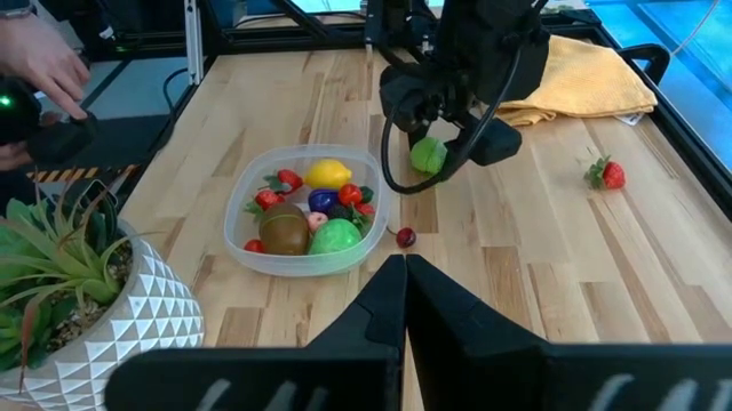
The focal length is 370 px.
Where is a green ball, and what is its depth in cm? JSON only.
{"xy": [428, 154], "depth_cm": 44.9}
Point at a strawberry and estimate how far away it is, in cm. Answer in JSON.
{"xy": [603, 176], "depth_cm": 43.3}
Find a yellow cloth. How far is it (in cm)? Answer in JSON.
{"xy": [590, 87], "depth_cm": 53.7}
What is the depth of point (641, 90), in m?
0.527
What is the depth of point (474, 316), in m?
0.068
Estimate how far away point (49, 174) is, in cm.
51.5
